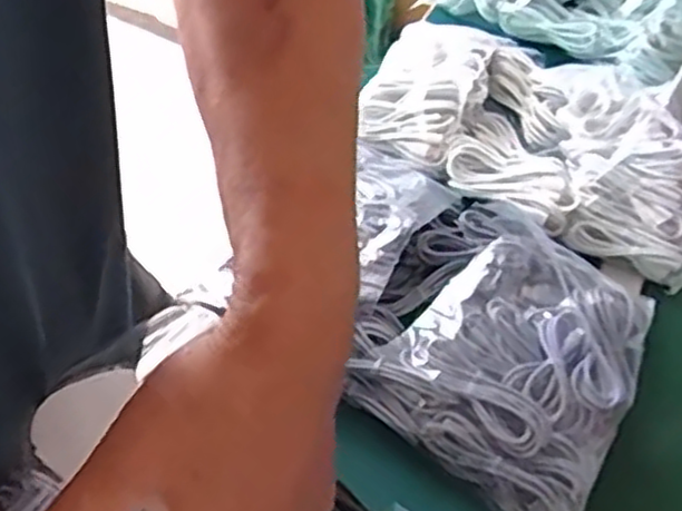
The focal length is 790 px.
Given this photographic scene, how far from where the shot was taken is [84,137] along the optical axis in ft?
0.913

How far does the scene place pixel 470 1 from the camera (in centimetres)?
99.1

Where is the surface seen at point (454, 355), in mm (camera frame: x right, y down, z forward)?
(86, 77, 635)

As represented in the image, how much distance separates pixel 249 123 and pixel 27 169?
0.092m

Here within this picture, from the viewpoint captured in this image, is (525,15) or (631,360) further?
(525,15)

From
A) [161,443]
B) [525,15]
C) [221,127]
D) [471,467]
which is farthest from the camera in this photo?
[525,15]

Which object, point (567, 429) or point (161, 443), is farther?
point (567, 429)

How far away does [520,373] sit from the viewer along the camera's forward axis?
2.098 feet

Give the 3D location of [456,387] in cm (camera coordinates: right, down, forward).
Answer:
(8.5, 10.0, 61.9)

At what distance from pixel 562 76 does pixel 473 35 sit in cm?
10.7

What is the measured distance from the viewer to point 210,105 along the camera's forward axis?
13.30 inches

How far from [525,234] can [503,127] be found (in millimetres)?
173

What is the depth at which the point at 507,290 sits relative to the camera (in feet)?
2.417

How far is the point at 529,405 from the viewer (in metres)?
0.621

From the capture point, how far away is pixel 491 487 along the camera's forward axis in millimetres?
617

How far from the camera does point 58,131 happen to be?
0.260 meters

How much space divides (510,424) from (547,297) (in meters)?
0.162

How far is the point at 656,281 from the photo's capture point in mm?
777

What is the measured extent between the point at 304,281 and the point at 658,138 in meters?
0.627

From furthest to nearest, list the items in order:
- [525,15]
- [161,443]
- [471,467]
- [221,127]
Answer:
[525,15], [471,467], [221,127], [161,443]

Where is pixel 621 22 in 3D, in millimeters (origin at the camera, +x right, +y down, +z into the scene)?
(332, -281, 964)

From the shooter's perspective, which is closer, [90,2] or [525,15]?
[90,2]

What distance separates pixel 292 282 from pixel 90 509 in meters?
0.106
